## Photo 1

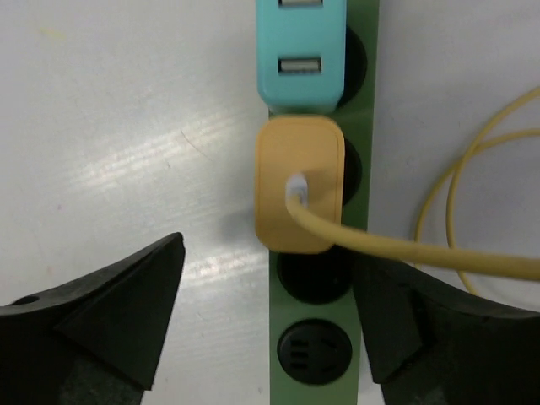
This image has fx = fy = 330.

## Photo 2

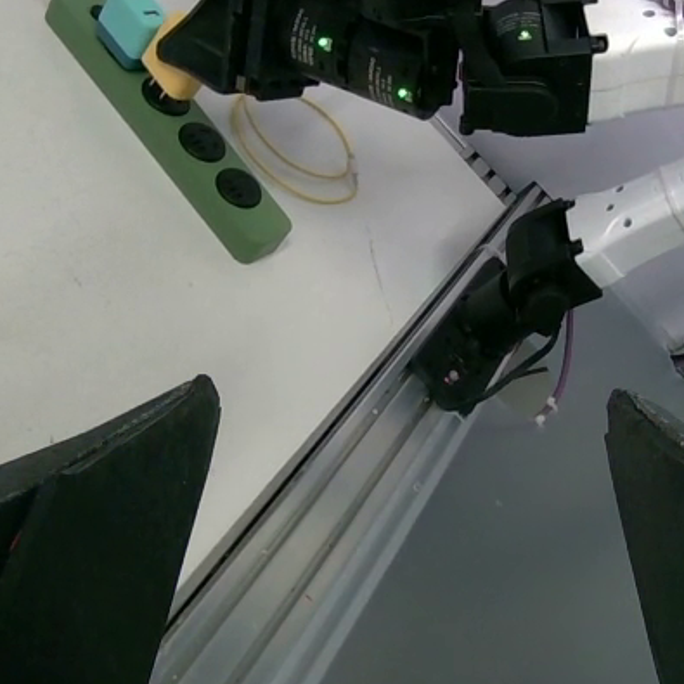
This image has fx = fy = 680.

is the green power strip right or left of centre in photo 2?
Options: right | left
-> left
